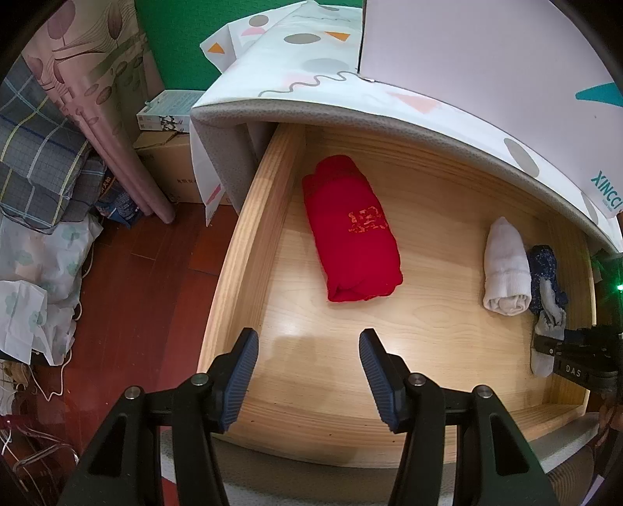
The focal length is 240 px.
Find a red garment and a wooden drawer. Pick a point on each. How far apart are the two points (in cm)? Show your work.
Red garment: pixel (355, 243), depth: about 17.5 cm
Wooden drawer: pixel (308, 406), depth: about 18.0 cm
Offset across the image: about 14.1 cm
Depth offset = 18.0 - 17.5 = 0.5 cm
Straight-line distance = sqrt(offset across the image^2 + depth offset^2) = sqrt(14.1^2 + 0.5^2) = 14.1 cm
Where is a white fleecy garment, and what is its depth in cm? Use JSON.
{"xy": [507, 269], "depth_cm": 17.5}
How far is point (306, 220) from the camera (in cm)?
23.4
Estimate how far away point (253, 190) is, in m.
0.163
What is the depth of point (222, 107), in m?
0.107
